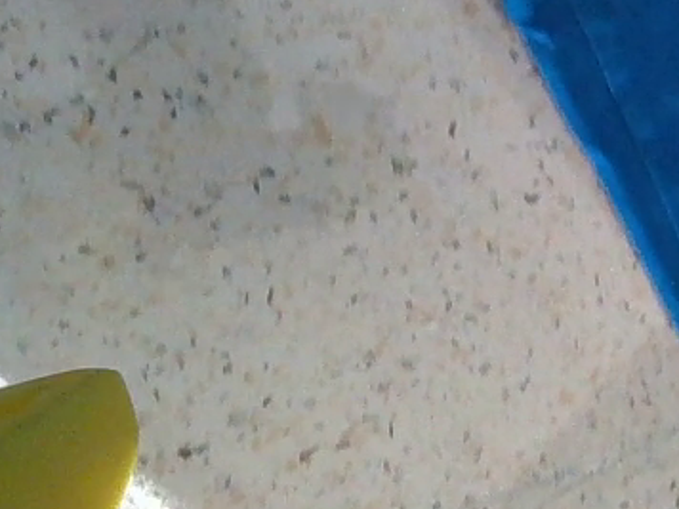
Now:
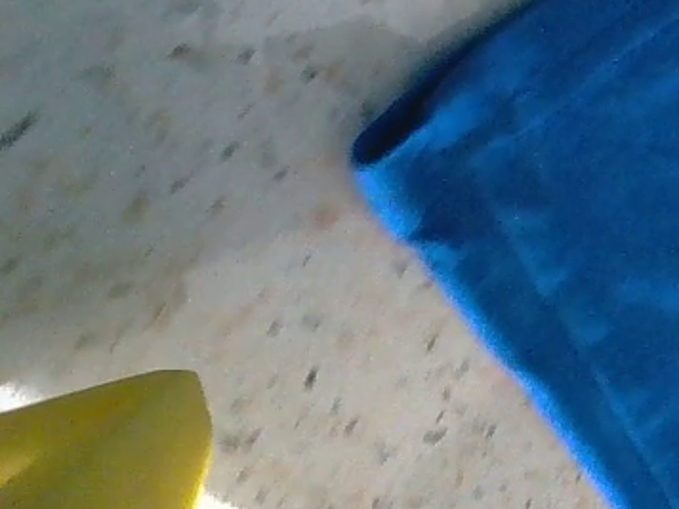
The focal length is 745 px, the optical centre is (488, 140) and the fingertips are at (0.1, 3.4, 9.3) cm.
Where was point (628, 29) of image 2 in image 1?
out of view
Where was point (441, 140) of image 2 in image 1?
out of view
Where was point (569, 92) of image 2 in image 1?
out of view
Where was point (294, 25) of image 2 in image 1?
out of view
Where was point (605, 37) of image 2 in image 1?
out of view
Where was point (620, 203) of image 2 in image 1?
[664, 32]
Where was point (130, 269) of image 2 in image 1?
[352, 20]
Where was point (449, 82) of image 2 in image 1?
out of view
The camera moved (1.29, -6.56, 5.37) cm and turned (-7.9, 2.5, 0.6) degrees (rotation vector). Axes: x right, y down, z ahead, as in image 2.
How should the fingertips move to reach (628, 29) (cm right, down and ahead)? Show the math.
In image 1: out of view, so can't triangulate
Estimated depth: about 12.3 cm
Right of the camera = (x - centre x) * depth / focal length = (628 - 488) * 12.3 / 745 = 2.3 cm
Down from the camera = (y - centre y) * depth / focal length = (29 - 140) * 12.3 / 745 = -1.8 cm
From the fingertips = (right, down, depth) - fingertips = (2.3, -1.8, 12.3) - (0.1, 3.4, 9.3) = (2.2, -5.2, 3.0) cm
Between the fingers? no
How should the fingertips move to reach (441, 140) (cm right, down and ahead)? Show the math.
In image 1: out of view, so can't triangulate
Estimated depth: about 11.2 cm
Right of the camera = (x - centre x) * depth / focal length = (441 - 488) * 11.2 / 745 = -0.7 cm
Down from the camera = (y - centre y) * depth / focal length = (140 - 140) * 11.2 / 745 = 0.0 cm
From the fingertips = (right, down, depth) - fingertips = (-0.7, 0.0, 11.2) - (0.1, 3.4, 9.3) = (-0.8, -3.4, 1.9) cm
Between the fingers? no
